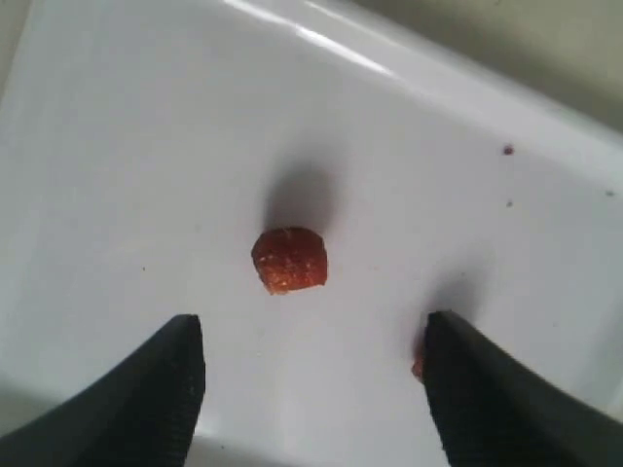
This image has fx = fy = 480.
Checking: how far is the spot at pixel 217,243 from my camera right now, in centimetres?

17.6 cm

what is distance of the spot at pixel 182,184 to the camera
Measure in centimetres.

16.9 cm

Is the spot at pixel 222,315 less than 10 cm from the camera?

no

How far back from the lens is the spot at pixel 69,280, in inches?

6.8 in

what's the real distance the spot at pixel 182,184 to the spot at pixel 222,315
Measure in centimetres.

5.3 cm

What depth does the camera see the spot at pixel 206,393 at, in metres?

0.193 m

